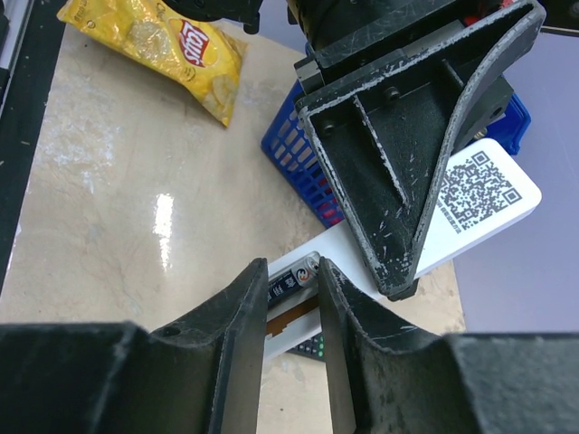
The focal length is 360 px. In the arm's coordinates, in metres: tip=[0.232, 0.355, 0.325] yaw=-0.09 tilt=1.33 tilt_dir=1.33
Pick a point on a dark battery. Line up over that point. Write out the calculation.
Dark battery: at (296, 279)
Going straight down, the gripper lands at: (290, 266)
Offset right in the image ≈ 0.003 m
Offset up in the image ≈ -0.005 m
Image right, in the arm's axes = (cos(yaw), sin(yaw)) = (cos(-0.09), sin(-0.09)) = (0.996, -0.090)
Image up, in the arm's axes = (-sin(yaw), cos(yaw)) = (0.090, 0.996)
Move = offset right × image right + offset up × image up = 0.003 × (0.996, -0.090) + (-0.005) × (0.090, 0.996) = (0.003, -0.005) m
Goal = tip + move = (0.232, 0.355) + (0.003, -0.005) = (0.235, 0.350) m
Distance to move = √(0.003² + (-0.005)²) = 0.006 m
Already lined up (within 0.02 m)? 0.006 < 0.02, so yes
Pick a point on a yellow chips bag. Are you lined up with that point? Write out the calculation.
Yellow chips bag: at (172, 45)
Going straight down, the gripper lands at: (290, 266)
Offset right in the image ≈ -0.044 m
Offset up in the image ≈ 0.351 m
Image right, in the arm's axes = (cos(yaw), sin(yaw)) = (cos(-0.09), sin(-0.09)) = (0.996, -0.090)
Image up, in the arm's axes = (-sin(yaw), cos(yaw)) = (0.090, 0.996)
Move = offset right × image right + offset up × image up = -0.044 × (0.996, -0.090) + 0.351 × (0.090, 0.996) = (-0.012, 0.354) m
Goal = tip + move = (0.232, 0.355) + (-0.012, 0.354) = (0.220, 0.709) m
Distance to move = √((-0.012)² + 0.354²) = 0.354 m
Lined up (within 0.02 m)? 0.354 ≥ 0.02, so no
